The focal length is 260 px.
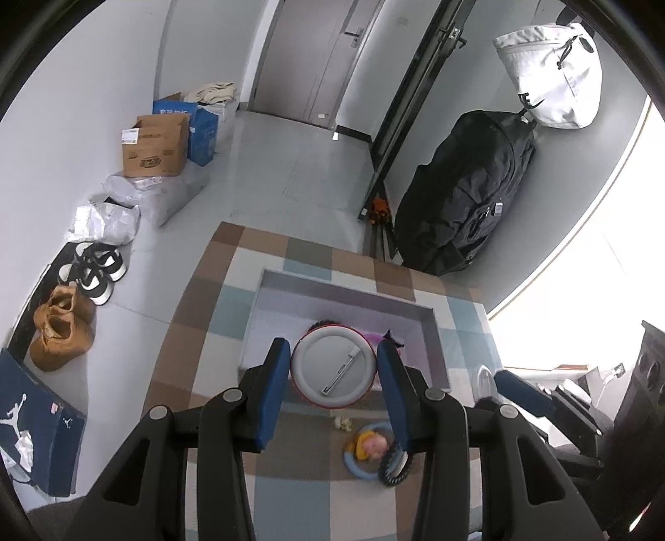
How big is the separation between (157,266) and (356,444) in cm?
81.2

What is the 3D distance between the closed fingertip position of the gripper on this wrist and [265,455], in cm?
12.8

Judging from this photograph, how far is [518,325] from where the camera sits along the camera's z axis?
1.659 ft

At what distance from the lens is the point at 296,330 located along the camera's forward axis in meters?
0.260

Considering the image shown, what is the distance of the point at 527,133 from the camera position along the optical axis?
1.163ft

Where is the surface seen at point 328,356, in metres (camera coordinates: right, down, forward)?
(-0.001, 0.034, 0.118)

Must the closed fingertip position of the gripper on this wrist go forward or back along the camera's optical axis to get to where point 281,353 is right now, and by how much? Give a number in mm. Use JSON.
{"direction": "back", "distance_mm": 27}

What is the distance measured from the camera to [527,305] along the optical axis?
0.452 m

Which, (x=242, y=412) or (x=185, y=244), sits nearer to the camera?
(x=242, y=412)

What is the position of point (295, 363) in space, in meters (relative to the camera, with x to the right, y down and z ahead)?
(-0.017, 0.037, 0.116)

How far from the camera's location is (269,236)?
1.119 ft

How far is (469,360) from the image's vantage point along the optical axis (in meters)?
0.309

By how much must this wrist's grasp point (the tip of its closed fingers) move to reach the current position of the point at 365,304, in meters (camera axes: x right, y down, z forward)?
(0.034, -0.015, 0.126)

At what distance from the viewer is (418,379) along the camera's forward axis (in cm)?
8.6

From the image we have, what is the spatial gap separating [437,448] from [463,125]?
655 millimetres

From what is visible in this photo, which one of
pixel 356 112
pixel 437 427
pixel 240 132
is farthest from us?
pixel 356 112

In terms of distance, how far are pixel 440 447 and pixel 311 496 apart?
6.94 inches

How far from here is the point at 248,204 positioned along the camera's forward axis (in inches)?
41.29

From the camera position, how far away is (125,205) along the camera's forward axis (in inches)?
28.55

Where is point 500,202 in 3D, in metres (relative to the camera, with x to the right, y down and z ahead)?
(0.353, -0.170, 0.434)

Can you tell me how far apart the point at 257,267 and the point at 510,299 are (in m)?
0.497

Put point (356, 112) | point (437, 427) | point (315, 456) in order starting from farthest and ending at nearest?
point (356, 112), point (315, 456), point (437, 427)

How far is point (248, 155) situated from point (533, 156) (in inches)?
57.17

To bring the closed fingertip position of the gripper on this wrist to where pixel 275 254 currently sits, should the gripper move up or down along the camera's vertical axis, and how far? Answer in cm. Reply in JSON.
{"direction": "up", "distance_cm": 7.3}

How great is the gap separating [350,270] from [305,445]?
9.07 inches

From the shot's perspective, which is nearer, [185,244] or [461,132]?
[461,132]
